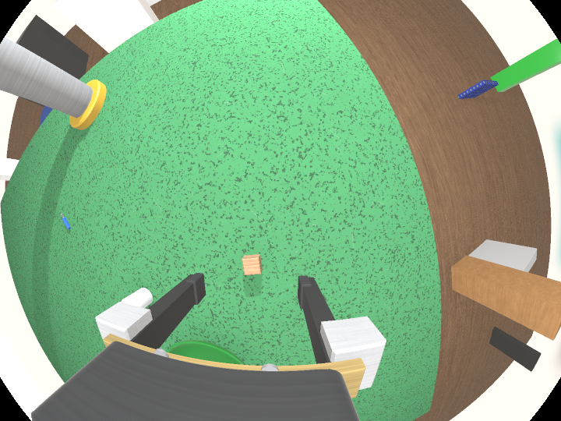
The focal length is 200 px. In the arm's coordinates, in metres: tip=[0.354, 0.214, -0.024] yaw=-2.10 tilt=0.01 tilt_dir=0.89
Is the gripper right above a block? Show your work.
Block: at (252, 264)
Spot straight below the gripper: (258, 263)
Error right in the picture ≈ -0.006 m
Error up in the picture ≈ -0.001 m
Picture right, in the arm's axes = (cos(yaw), sin(yaw)) = (cos(-2.10), sin(-2.10)) = (-0.505, -0.863)
Picture up, in the arm's axes = (-sin(yaw), cos(yaw)) = (0.863, -0.505)
Move = error right · picture right + error up · picture up = -0.006 · (-0.505, -0.863) + (-0.001) · (0.863, -0.505) = (0.002, 0.006) m
Goal = tip + move = (0.354, 0.214) + (0.002, 0.006) = (0.356, 0.220) m
Length of the move = √(0.002² + 0.006²) = 0.006 m
Lined up (within 0.02 m)? 0.006 < 0.02, so yes
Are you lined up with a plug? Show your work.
Plug: at (65, 221)
Spot straight below the gripper: (258, 263)
Error right in the picture ≈ -0.342 m
Error up in the picture ≈ 0.035 m
Picture right, in the arm's axes = (cos(yaw), sin(yaw)) = (cos(-2.10), sin(-2.10)) = (-0.505, -0.863)
Picture up, in the arm's axes = (-sin(yaw), cos(yaw)) = (0.863, -0.505)
Move = error right · picture right + error up · picture up = -0.342 · (-0.505, -0.863) + 0.035 · (0.863, -0.505) = (0.203, 0.277) m
Goal = tip + move = (0.354, 0.214) + (0.203, 0.277) = (0.557, 0.491) m
Length of the move = √(0.203² + 0.277²) = 0.343 m
Lined up (within 0.02 m)? 0.343 ≥ 0.02, so no
